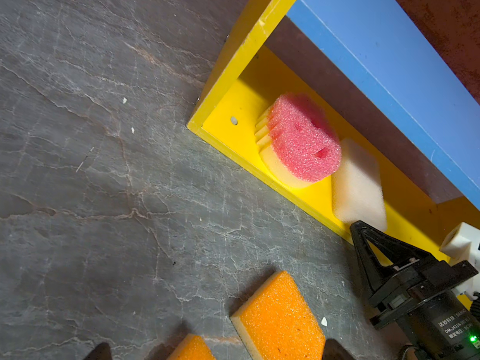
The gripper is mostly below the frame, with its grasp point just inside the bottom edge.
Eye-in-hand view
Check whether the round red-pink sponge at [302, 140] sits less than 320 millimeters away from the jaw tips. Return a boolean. true
